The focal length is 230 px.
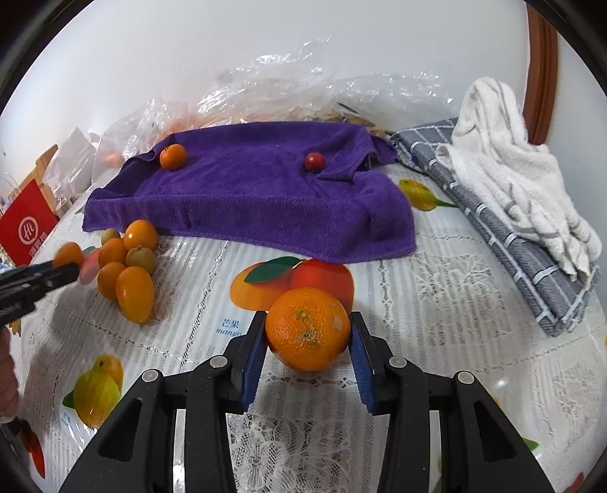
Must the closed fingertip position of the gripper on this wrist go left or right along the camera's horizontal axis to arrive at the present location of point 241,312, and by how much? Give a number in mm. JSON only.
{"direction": "left", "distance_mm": 43}

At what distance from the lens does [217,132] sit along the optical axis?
1.021 feet

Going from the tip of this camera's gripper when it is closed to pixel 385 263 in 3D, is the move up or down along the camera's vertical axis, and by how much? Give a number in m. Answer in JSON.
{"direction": "up", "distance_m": 0.033}

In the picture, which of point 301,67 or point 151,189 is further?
point 301,67

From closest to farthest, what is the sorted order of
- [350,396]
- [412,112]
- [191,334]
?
[350,396], [191,334], [412,112]

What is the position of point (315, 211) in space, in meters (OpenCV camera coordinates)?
(0.005, -0.032, 0.156)

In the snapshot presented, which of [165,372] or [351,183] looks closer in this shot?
[165,372]

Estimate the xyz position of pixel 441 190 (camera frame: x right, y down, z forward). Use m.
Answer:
(0.159, -0.081, 0.238)

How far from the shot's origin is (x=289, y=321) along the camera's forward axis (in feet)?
0.32

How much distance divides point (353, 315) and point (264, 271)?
0.08 m

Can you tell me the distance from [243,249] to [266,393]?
0.11m

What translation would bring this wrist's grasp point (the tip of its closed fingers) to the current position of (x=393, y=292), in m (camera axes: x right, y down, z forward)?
(0.056, -0.014, 0.019)

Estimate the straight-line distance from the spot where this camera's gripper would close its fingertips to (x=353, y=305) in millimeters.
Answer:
31

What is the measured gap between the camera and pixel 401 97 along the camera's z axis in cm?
25.2

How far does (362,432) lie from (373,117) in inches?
15.82

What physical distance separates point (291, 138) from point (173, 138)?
0.697 feet

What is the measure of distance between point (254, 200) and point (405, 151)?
0.24 metres

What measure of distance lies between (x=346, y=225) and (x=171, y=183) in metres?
0.24

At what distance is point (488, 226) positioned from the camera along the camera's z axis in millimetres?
166

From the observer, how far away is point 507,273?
0.15 metres

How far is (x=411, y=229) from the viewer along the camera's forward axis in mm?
171

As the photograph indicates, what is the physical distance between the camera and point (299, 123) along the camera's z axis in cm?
29.2

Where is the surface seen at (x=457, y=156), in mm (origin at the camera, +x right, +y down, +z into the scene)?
(159, -109, 195)

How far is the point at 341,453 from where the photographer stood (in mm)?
84

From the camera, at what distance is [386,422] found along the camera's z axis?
0.09m

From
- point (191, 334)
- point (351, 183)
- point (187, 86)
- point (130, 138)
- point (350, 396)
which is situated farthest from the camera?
point (187, 86)

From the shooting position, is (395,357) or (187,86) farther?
(187,86)
